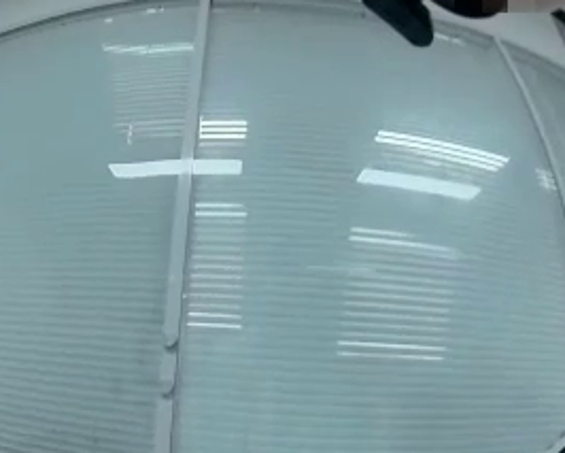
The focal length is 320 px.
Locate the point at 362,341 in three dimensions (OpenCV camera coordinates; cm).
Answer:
(17.7, 23.3, 66.5)

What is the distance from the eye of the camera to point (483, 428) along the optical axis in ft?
2.04

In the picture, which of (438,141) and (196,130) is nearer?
(196,130)

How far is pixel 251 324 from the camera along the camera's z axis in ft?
2.11

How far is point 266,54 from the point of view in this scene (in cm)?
100.5

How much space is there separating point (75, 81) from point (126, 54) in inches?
7.16

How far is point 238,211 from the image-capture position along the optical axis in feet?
2.47

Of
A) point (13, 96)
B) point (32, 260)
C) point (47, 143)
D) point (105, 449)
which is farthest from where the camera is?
point (13, 96)

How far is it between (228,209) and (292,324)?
11.71 inches

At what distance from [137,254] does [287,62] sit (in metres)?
0.72

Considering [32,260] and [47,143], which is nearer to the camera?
[32,260]

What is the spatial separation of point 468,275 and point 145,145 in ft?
2.80

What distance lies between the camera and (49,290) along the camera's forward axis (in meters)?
0.61

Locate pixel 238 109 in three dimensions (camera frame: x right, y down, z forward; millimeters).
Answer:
(-106, -316, 889)

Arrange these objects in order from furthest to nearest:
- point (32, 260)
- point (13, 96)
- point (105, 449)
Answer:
point (13, 96) > point (32, 260) > point (105, 449)

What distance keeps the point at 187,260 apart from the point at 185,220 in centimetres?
9.5

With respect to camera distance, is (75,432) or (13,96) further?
(13,96)

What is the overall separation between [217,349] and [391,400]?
390 mm

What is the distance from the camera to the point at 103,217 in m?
0.70

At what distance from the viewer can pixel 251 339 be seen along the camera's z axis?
2.070ft

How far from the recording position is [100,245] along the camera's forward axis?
0.67m

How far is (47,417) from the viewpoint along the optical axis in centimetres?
48.0

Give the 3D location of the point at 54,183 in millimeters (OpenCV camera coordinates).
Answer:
(-577, -149, 729)
